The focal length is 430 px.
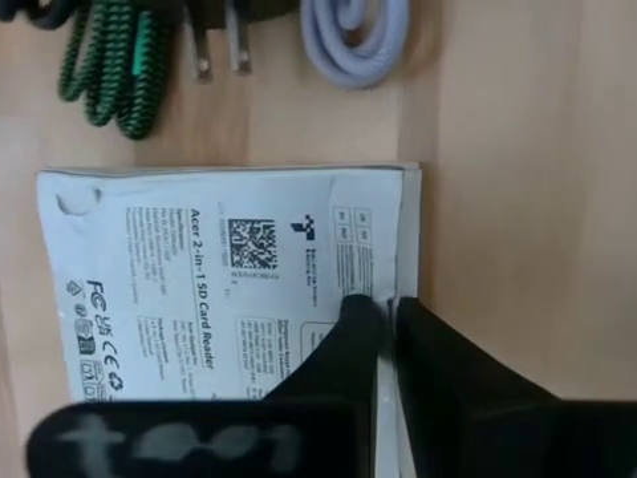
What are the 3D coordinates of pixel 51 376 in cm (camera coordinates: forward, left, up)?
(14.0, 8.4, -4.3)

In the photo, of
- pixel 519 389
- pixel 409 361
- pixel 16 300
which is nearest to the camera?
pixel 519 389

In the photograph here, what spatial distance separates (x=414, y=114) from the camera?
8.2 centimetres

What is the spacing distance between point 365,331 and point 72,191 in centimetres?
7.6

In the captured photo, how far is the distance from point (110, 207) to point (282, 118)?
1.80 inches

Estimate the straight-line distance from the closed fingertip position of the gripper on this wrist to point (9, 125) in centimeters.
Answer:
11.2

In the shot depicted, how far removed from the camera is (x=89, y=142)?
106mm

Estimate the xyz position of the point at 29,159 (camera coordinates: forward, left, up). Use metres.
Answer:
(0.118, 0.075, 0.021)

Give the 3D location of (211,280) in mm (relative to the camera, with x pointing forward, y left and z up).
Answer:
(99, 24, -9)

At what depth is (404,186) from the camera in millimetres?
77

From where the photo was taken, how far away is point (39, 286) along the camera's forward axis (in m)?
0.130

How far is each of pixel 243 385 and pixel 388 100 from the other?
2.83 inches

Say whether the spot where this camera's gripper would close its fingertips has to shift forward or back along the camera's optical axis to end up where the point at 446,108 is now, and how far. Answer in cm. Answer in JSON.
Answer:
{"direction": "back", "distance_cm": 2.8}

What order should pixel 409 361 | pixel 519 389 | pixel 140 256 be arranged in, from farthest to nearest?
pixel 140 256, pixel 409 361, pixel 519 389

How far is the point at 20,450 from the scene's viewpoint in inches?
6.42

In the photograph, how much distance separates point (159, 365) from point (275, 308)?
3.6cm

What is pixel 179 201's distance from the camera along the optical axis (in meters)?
0.097

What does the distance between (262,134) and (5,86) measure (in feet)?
0.245

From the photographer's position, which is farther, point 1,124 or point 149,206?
point 1,124

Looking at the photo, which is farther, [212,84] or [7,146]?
[7,146]

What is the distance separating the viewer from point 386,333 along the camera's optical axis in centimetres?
9.2

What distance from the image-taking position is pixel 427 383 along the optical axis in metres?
0.070

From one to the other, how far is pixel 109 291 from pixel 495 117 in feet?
0.315

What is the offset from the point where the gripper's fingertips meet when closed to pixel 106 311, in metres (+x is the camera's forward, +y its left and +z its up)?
(0.002, 0.071, 0.002)

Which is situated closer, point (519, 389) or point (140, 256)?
point (519, 389)

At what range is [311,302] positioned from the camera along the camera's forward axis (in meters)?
0.093
